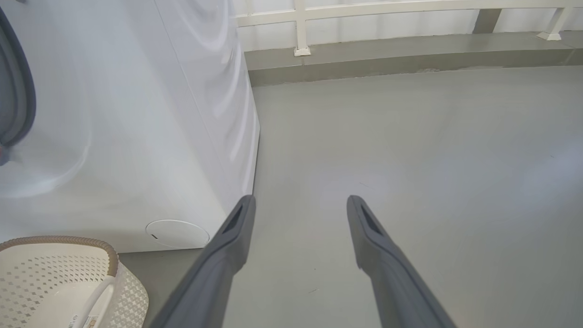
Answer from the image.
> Is it the spot at (510, 158) or the spot at (280, 321) that's farther from the camera?
The spot at (510, 158) is further.
> Is it the spot at (376, 131) or the white washing machine seen at (133, 113) that's farther from the camera?
The spot at (376, 131) is further.
> Is it the spot at (473, 12) or the spot at (291, 282) that's farther from the camera?
The spot at (473, 12) is further.
> Is it the spot at (483, 153) or the spot at (310, 26) that's farther from the camera?
The spot at (310, 26) is further.
> Distance, the spot at (483, 153) to the spot at (510, 158)? (Unit: cm)
Roughly 5.8 cm.
